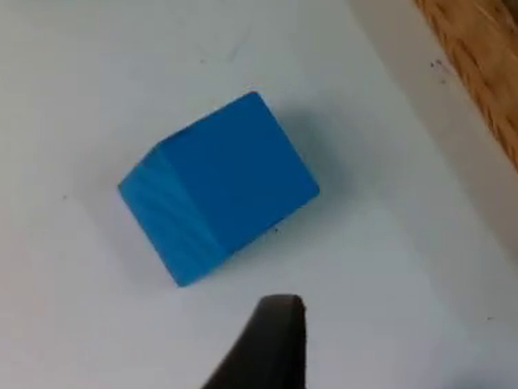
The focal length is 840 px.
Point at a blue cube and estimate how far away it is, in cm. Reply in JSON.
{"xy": [226, 178], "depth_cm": 31.8}
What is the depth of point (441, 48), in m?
0.474
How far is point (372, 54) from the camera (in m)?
0.448
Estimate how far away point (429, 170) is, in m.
0.434
